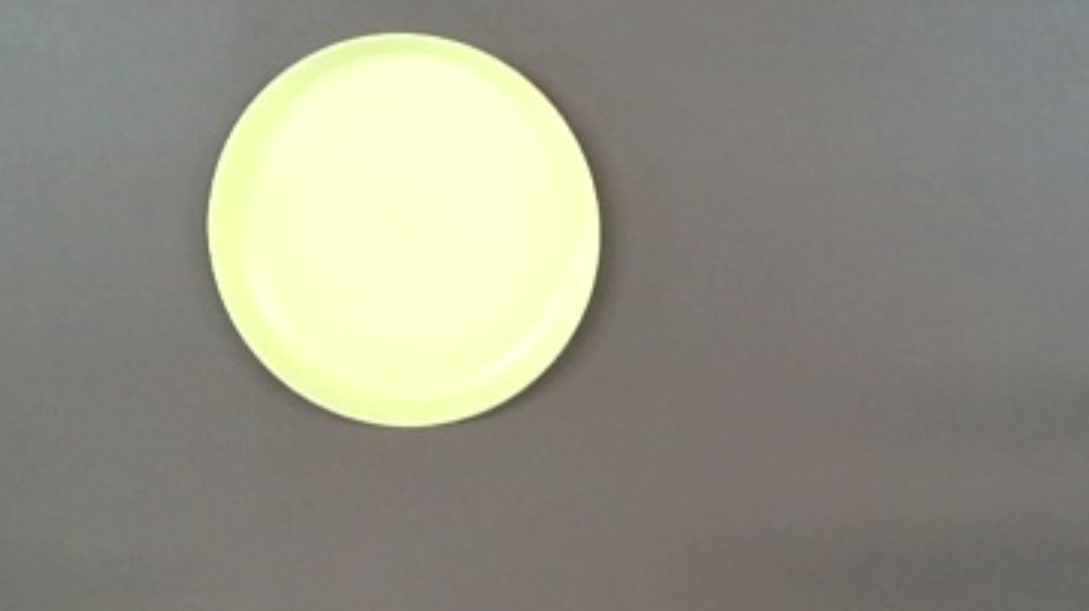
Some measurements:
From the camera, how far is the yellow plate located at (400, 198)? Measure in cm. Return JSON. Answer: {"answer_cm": 56.2}
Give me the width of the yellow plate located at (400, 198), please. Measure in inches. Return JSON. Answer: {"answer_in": 7.2}
